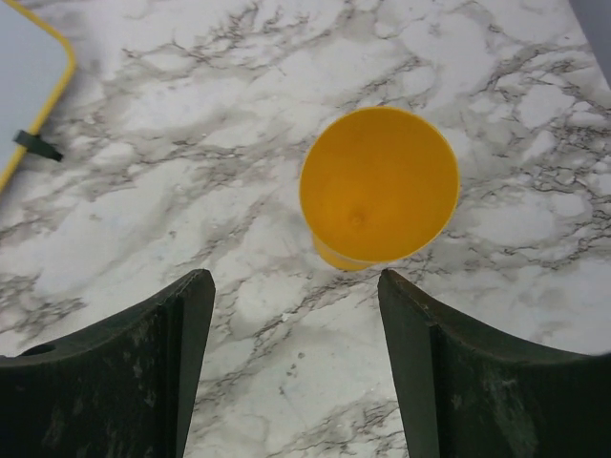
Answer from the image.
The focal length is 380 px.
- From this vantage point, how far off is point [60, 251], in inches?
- That's 14.1 in.
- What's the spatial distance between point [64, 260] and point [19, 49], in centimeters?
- 19.4 cm
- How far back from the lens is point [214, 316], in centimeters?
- Point [214, 316] sits about 34.6 cm away.
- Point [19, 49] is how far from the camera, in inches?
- Depth: 13.0 in.
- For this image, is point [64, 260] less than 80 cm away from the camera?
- yes
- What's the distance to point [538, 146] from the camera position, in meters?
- About 0.364 m from the camera.
